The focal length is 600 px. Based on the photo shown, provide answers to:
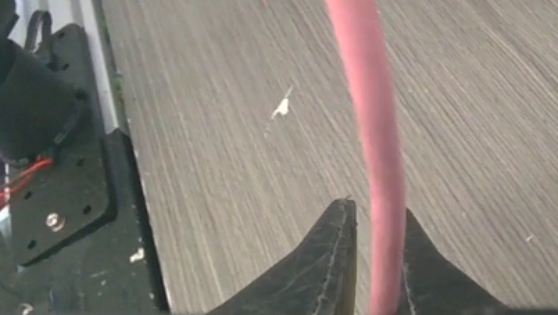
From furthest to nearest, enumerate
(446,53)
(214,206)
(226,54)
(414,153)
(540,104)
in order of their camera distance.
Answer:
1. (226,54)
2. (214,206)
3. (446,53)
4. (414,153)
5. (540,104)

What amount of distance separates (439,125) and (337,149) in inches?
2.24

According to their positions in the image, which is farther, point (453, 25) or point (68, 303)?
point (68, 303)

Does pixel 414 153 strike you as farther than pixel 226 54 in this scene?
No

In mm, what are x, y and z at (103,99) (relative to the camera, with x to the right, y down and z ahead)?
(-120, -41, 445)

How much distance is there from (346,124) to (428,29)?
0.242 feet

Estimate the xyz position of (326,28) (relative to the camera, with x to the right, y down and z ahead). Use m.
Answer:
(0.031, -0.082, 0.378)

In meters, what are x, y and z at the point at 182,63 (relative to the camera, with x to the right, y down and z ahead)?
(-0.064, -0.065, 0.429)

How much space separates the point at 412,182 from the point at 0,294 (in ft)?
0.843

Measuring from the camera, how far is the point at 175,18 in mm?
460

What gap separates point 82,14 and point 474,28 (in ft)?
1.099

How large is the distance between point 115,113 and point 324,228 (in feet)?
1.095

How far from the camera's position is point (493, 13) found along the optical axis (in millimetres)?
322

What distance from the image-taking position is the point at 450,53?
322mm

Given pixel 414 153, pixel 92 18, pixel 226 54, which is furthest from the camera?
pixel 92 18

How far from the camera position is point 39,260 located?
1.266ft

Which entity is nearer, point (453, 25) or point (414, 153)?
point (414, 153)

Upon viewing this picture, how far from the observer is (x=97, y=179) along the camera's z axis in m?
0.392

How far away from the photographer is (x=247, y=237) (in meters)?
0.327

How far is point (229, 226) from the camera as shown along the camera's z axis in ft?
1.105

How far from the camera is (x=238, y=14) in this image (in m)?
0.428

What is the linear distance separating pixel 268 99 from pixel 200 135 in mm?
49

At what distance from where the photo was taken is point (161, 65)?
439 millimetres
